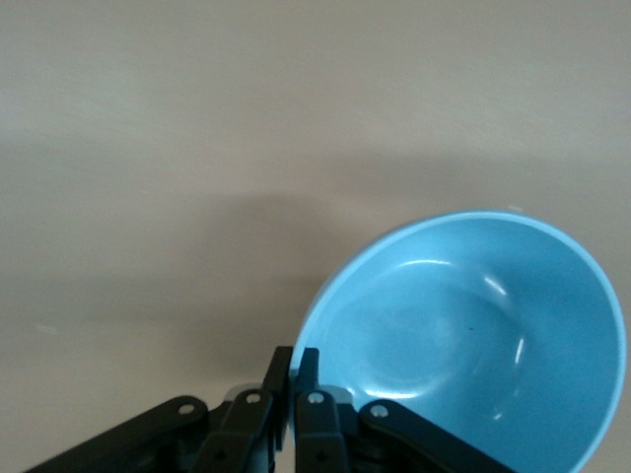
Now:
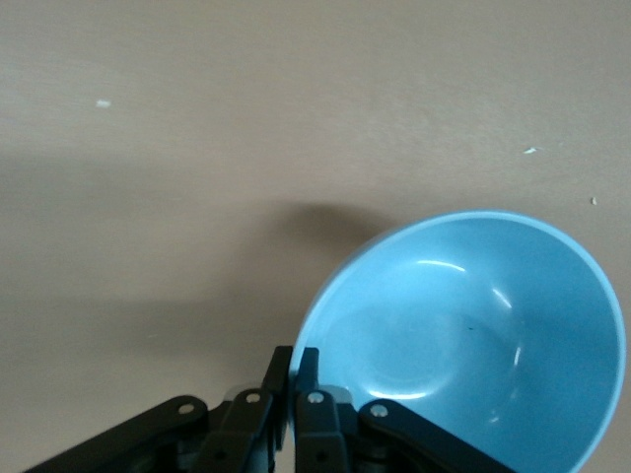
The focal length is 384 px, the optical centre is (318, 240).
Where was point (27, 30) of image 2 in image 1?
[481, 168]
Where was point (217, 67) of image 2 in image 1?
[588, 178]
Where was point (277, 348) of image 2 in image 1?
on the gripper
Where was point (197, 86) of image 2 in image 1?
[575, 191]
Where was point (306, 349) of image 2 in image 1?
on the gripper
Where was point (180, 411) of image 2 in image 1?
on the gripper
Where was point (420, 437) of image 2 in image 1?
on the gripper
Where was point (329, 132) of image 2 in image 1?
out of view
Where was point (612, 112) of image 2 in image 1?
out of view
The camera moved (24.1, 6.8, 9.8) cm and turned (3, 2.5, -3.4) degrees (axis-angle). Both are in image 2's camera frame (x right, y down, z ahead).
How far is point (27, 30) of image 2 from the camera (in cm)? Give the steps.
Match in image 1: (481, 168)
Lens distortion: small
Corrected for the turn = (481, 168) rotated by (-3, -2.5, 3.4) degrees = (464, 199)
Disparity in x = 464 − 27 = 437 px
Pixels from centre = 464 − 318 = 146 px
Depth = (focal length × move right − pixels from centre × move ahead) ÷ disparity = (384 × 24.1 − 146 × 9.8) ÷ 437 = (9254.4 − 1430.8) ÷ 437 = 7823.6 ÷ 437 = 17.9 cm
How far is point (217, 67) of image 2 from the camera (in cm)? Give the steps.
Match in image 1: (588, 178)
Lens distortion: small
Corrected for the turn = (588, 178) rotated by (-3, -2.5, 3.4) degrees = (565, 215)
Disparity in x = 565 − 217 = 348 px
Pixels from centre = 565 − 318 = 247 px
Depth = (focal length × move right − pixels from centre × move ahead) ÷ disparity = (384 × 24.1 − 247 × 9.8) ÷ 348 = (9254.4 − 2420.6) ÷ 348 = 6833.8 ÷ 348 = 19.6 cm
